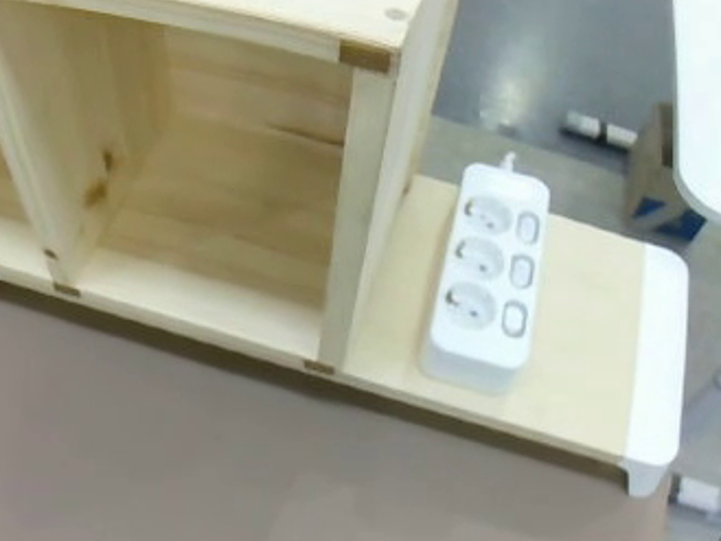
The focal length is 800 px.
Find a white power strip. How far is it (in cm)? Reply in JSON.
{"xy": [494, 266], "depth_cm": 55.5}
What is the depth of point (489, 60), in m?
2.113
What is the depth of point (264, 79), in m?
0.573
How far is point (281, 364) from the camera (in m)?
0.598
